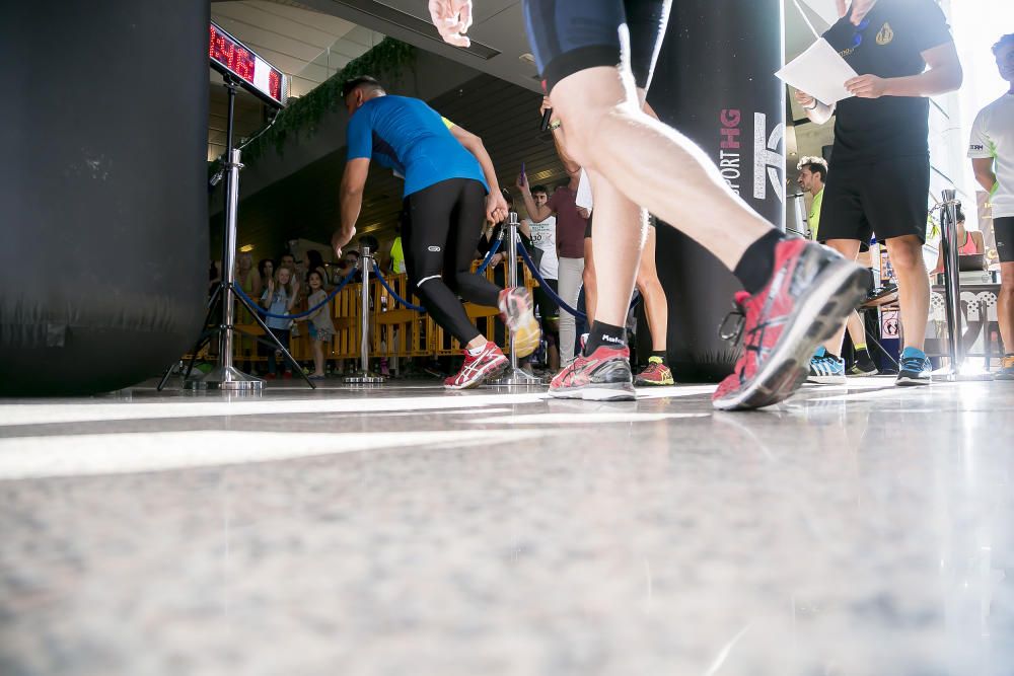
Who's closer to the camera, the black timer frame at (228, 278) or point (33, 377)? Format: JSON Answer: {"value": "point (33, 377)"}
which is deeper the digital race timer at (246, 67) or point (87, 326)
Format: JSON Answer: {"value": "digital race timer at (246, 67)"}
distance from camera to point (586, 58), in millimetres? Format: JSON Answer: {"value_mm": 2521}
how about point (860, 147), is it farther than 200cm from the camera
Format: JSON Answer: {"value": true}
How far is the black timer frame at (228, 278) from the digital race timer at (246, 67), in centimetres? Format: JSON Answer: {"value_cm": 116.0}
